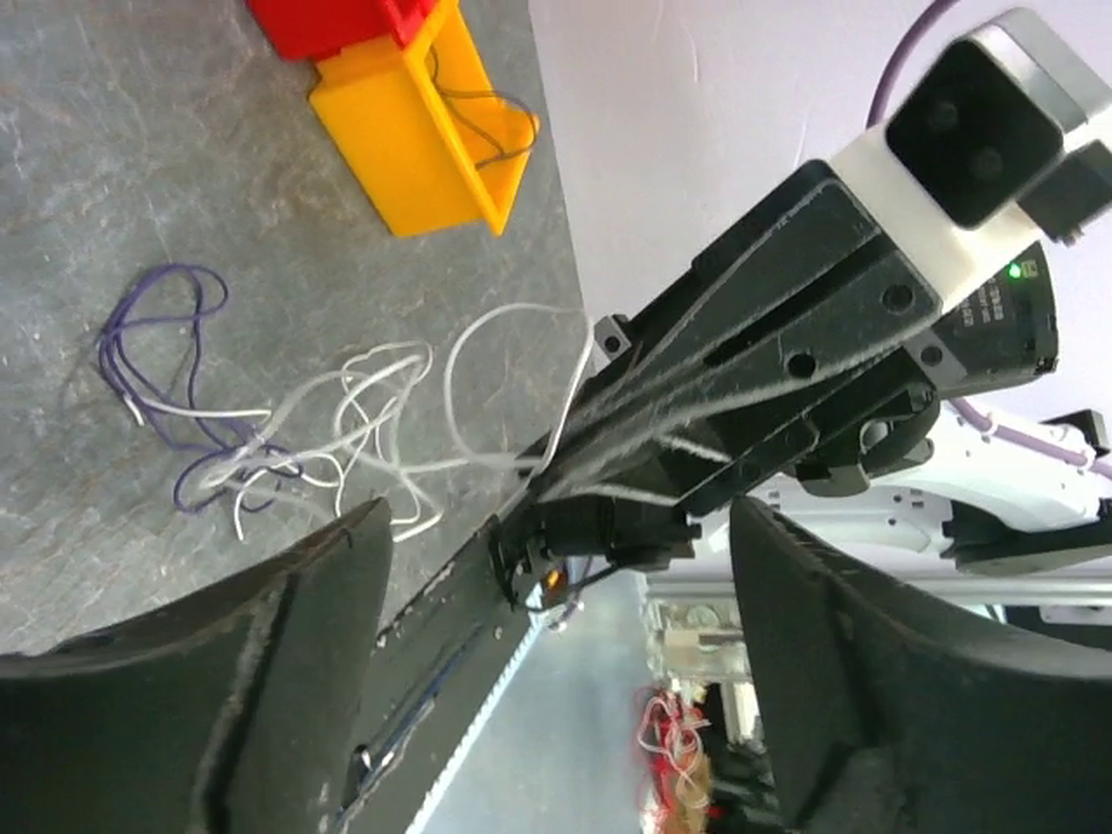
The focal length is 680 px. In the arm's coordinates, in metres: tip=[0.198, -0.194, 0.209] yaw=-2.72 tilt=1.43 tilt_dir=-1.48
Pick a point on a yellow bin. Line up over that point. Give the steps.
Yellow bin: pixel (426, 165)
Where the gripper would land: (6, 562)
Error right in the picture ≈ 0.135 m
Error up in the picture ≈ 0.244 m
Picture right, in the arm's axes = (cos(yaw), sin(yaw)) = (cos(-2.72), sin(-2.72)) = (-0.912, -0.409)
Picture up, in the arm's axes = (-sin(yaw), cos(yaw)) = (0.409, -0.912)
Move = error right × picture right + error up × picture up = 0.135 × (-0.912, -0.409) + 0.244 × (0.409, -0.912) = (-0.023, -0.278) m
Target = tip + move = (0.198, -0.194) + (-0.023, -0.278) = (0.175, -0.472) m
Length of the move = √((-0.023)² + (-0.278)²) = 0.279 m
Already lined up (within 0.02 m)? 0.279 ≥ 0.02, so no
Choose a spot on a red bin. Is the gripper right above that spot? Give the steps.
Red bin: pixel (310, 30)
Where the gripper would land: (6, 562)
Error right in the picture ≈ 0.055 m
Error up in the picture ≈ 0.278 m
Picture right, in the arm's axes = (cos(yaw), sin(yaw)) = (cos(-2.72), sin(-2.72)) = (-0.912, -0.409)
Picture up, in the arm's axes = (-sin(yaw), cos(yaw)) = (0.409, -0.912)
Move = error right × picture right + error up × picture up = 0.055 × (-0.912, -0.409) + 0.278 × (0.409, -0.912) = (0.064, -0.276) m
Target = tip + move = (0.198, -0.194) + (0.064, -0.276) = (0.262, -0.470) m
Length of the move = √(0.064² + (-0.276)²) = 0.283 m
Lined up (within 0.02 m)? 0.283 ≥ 0.02, so no
